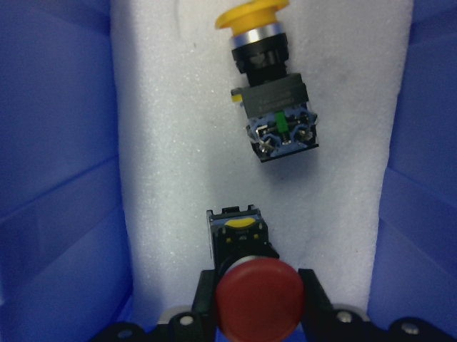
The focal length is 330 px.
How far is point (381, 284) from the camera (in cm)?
21.1
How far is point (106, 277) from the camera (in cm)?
20.5
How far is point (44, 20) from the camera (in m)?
0.137
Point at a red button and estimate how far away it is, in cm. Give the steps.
Position in the image: (260, 293)
Edge pixels: (216, 299), (303, 299)
Apparent size = 303 - 216 = 87 px
Physical size ≈ 3.5 cm
Distance = focal length * physical size / apparent size = 330 * 3.5 / 87 = 13.3 cm
